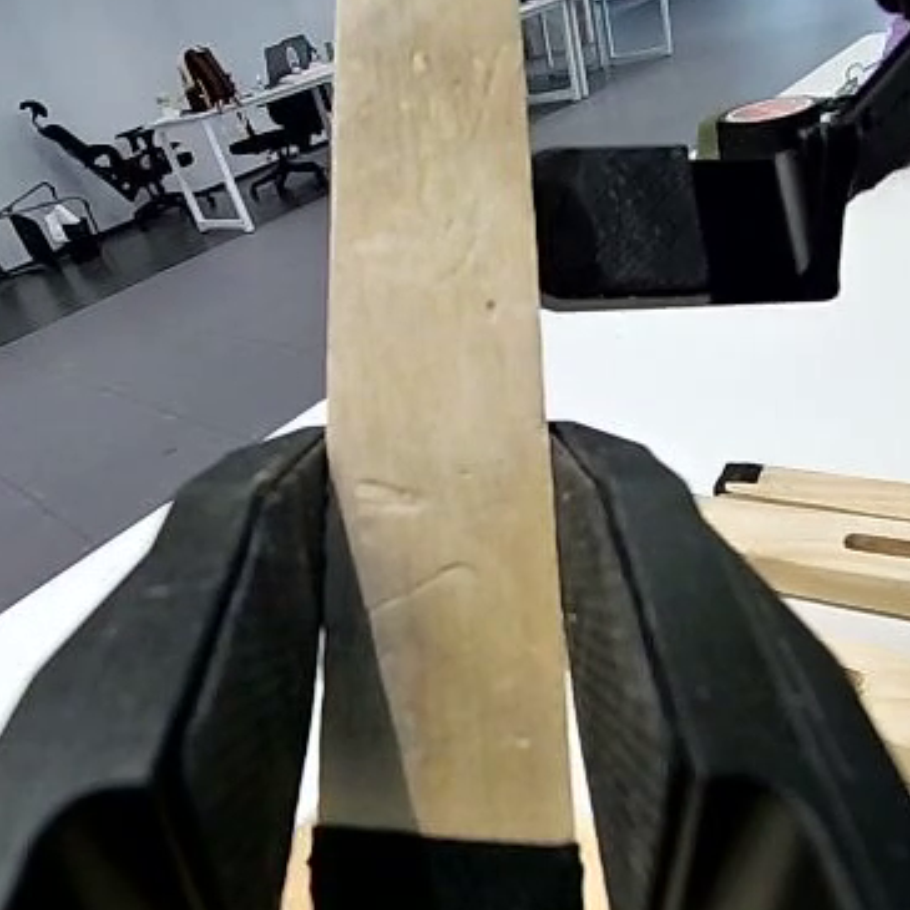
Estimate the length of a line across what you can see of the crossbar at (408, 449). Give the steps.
Real size ≈ 2.7 cm
Edges: (329, 451), (548, 446)
Size in pixels = √((548 − 329)² + (451 − 446)²) = 219 px
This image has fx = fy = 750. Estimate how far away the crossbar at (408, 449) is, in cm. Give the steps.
Depth = focal length × real size ÷ size in pixels = 750 × 2.7 ÷ 219 = 9.2 cm
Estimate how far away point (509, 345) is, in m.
0.097
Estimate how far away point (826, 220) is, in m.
0.138
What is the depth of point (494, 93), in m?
0.107
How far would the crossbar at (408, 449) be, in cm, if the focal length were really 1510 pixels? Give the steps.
Depth = focal length × real size ÷ size in pixels = 1510 × 2.7 ÷ 219 = 18.6 cm
